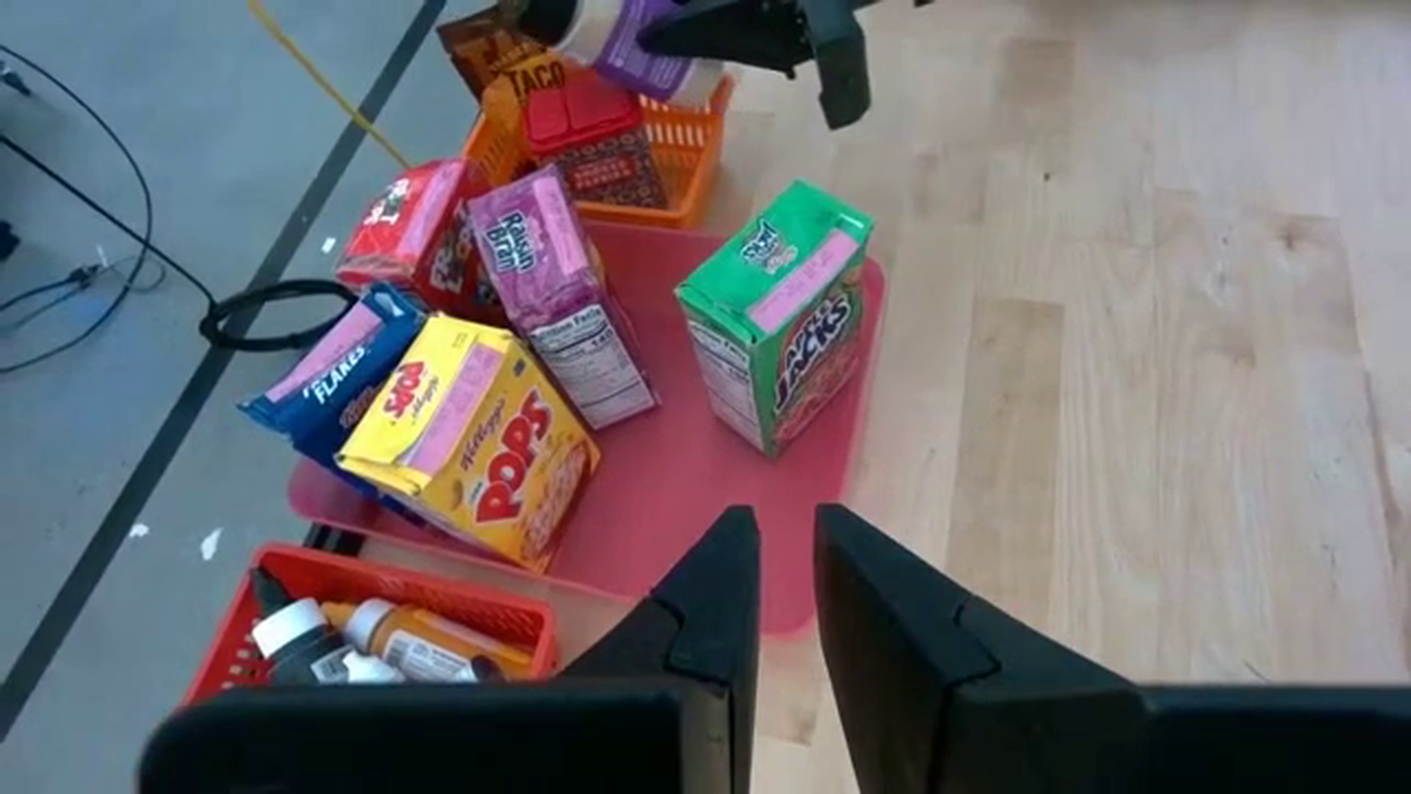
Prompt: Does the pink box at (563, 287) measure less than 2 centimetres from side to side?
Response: no

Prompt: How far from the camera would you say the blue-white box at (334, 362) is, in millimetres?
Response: approximately 283 millimetres

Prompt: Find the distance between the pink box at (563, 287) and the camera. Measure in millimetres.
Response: approximately 286 millimetres

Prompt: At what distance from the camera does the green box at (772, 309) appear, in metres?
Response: approximately 0.271 metres

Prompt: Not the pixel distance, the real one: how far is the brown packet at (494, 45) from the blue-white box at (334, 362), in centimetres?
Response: approximately 21.1 centimetres

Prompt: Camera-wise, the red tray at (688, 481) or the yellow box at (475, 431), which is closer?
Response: the yellow box

